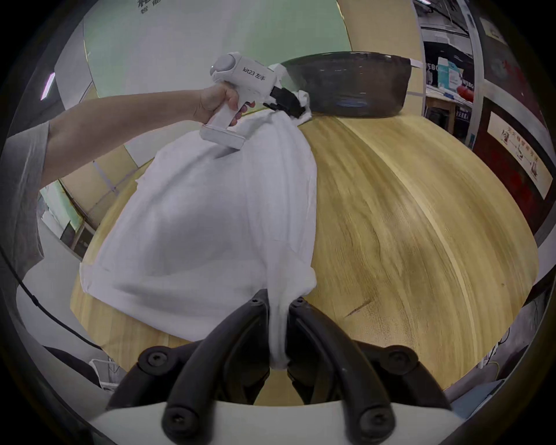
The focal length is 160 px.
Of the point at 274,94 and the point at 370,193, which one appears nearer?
the point at 370,193

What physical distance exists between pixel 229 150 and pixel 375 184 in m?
0.25

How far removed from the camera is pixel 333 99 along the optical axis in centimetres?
28.4

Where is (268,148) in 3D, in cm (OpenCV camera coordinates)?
(-1.4, -11.1, 23.0)

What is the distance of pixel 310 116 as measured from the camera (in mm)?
334

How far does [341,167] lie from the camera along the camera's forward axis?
0.648ft

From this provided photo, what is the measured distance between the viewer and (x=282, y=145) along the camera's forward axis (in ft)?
0.74

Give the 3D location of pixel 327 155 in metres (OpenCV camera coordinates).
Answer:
(0.072, -0.099, 0.223)

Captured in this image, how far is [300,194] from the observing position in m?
0.17

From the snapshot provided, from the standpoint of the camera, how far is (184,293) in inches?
4.82

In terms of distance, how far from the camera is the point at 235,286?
12.3 centimetres

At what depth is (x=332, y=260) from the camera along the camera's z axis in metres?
0.13

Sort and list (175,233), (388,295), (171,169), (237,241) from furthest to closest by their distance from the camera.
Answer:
(171,169) → (175,233) → (237,241) → (388,295)

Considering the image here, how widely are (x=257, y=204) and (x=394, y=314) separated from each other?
15.8 cm

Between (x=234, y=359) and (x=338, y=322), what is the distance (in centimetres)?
7.6

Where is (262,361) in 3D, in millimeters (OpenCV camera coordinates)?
(-9, 78, 70)

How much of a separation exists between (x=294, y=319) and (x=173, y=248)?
0.523 ft

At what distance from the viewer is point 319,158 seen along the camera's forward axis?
221 mm

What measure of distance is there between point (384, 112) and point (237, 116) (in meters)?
0.32

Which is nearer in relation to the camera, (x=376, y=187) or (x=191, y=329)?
(x=191, y=329)

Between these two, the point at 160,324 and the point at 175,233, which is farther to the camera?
the point at 175,233

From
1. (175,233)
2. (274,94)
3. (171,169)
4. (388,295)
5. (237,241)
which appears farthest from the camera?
(171,169)
